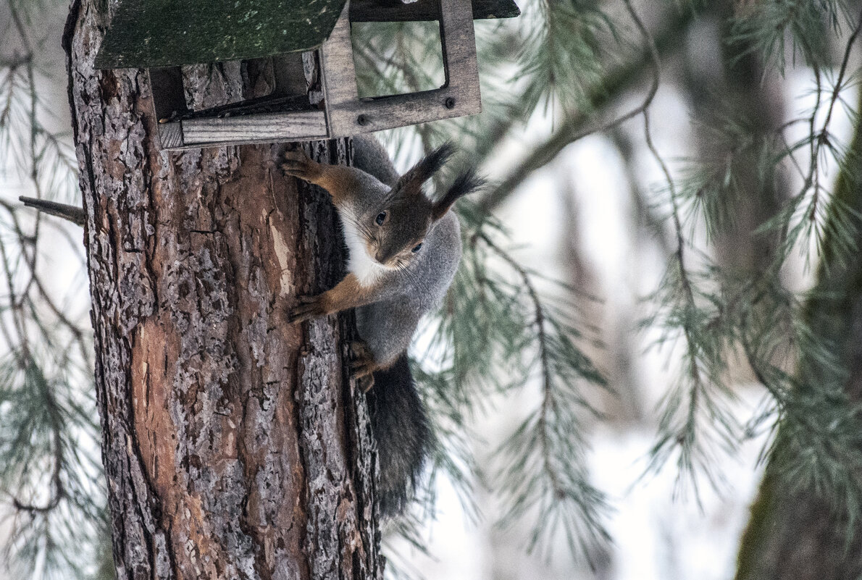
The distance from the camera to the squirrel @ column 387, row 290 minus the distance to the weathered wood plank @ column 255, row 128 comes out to 13.3 cm.
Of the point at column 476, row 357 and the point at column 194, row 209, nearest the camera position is the point at column 194, row 209.
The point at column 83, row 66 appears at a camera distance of 78.7 cm.
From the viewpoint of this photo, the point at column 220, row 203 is 78.5 cm away.
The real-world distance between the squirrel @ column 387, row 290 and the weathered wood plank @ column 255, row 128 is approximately 18.4 cm.
